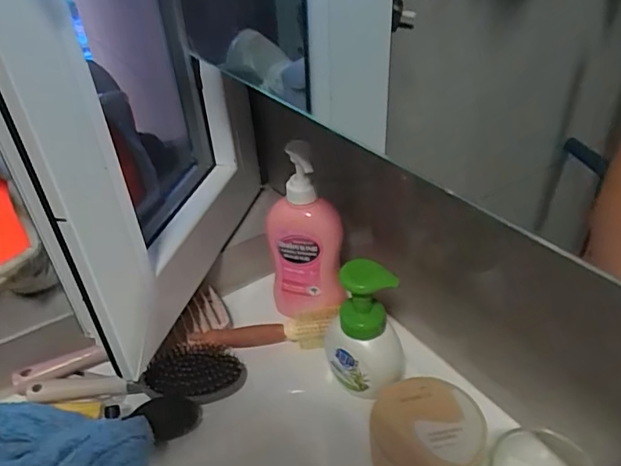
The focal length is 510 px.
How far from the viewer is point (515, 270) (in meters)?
0.57

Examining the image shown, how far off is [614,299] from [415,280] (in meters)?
0.22

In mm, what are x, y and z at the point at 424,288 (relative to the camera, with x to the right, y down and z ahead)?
(140, 69, 633)

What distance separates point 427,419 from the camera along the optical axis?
18.87 inches

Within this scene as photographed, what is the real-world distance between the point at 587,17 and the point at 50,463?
3.436 ft

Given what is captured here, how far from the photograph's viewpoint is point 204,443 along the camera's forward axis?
1.800ft

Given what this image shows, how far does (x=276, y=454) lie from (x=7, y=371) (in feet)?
1.04

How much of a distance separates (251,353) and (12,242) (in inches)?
12.29

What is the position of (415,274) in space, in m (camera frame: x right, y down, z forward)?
(0.133, 0.053, 0.648)

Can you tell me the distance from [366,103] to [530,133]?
0.58m

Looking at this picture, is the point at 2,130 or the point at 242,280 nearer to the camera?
the point at 2,130

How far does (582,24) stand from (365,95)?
1.906 ft

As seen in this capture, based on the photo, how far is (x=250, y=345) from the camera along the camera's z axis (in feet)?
2.03

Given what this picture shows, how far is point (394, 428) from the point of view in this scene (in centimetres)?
47.1

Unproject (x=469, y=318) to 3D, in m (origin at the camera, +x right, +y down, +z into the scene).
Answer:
(0.182, 0.098, 0.588)

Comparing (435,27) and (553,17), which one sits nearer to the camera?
(435,27)

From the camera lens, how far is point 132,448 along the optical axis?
47.2 cm

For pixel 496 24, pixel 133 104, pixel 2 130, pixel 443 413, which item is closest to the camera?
pixel 2 130

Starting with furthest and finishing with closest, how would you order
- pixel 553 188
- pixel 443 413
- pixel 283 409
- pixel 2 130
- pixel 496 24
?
pixel 553 188 → pixel 496 24 → pixel 283 409 → pixel 443 413 → pixel 2 130

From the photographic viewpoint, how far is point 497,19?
2.679 feet

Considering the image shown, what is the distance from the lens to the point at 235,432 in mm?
560

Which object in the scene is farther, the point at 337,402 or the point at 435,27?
the point at 435,27

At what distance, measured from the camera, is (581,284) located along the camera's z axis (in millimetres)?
510
